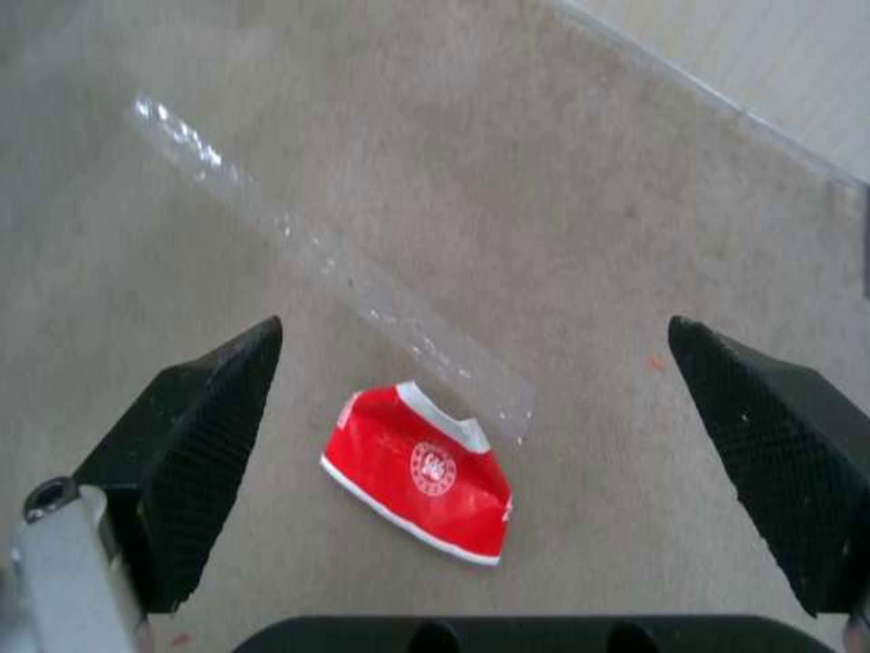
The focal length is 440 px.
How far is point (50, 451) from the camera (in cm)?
38.7
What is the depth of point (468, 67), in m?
0.583
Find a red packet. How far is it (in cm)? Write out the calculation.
Position in the image: (421, 465)
Edge pixels: (340, 414), (507, 516)
Apparent span = sqrt((507 - 340)^2 + (516 - 414)^2) = 196 px
Physical span: about 16.2 cm
Distance from the camera = focal length * physical span / apparent span = 440 * 16.2 / 196 = 36.4 cm
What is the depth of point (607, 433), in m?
0.455
